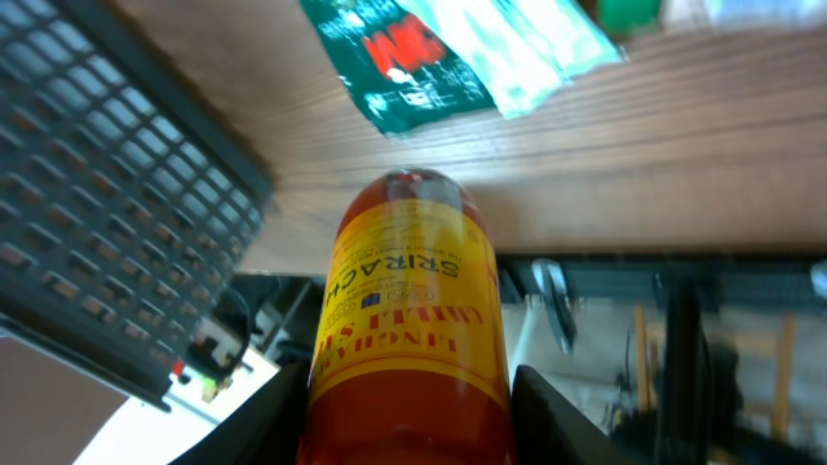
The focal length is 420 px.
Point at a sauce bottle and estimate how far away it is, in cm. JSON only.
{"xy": [408, 404], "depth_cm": 7.3}
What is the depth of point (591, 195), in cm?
34.5
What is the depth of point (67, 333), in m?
0.344
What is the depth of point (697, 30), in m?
0.228
